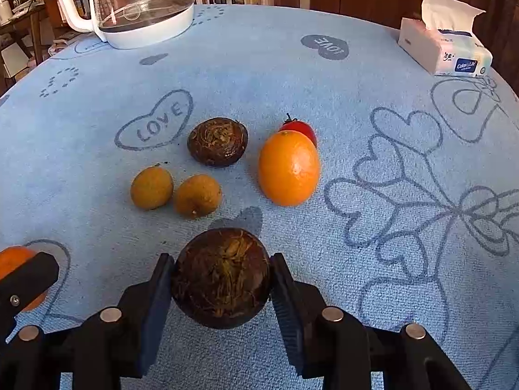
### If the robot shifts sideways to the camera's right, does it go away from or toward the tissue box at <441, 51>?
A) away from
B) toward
B

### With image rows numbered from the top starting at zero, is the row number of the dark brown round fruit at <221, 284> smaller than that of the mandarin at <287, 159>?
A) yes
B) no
B

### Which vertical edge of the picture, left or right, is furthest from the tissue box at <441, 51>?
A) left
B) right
A

